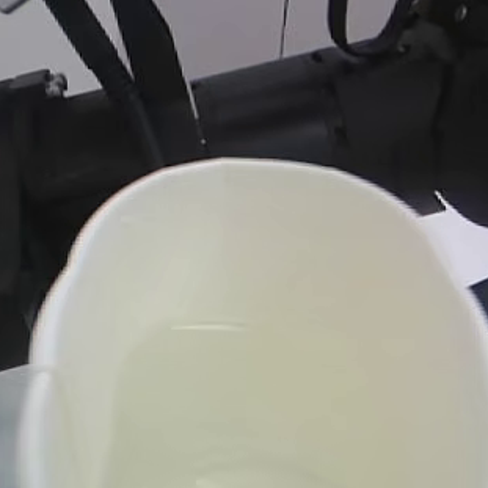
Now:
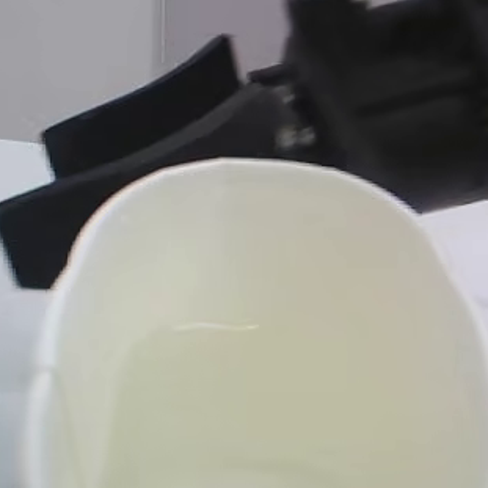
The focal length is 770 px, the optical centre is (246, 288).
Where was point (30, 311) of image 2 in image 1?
out of view
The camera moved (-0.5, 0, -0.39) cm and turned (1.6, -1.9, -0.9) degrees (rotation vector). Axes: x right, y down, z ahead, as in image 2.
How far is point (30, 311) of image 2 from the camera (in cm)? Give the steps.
In image 1: out of view, so can't triangulate
Depth: about 36.4 cm
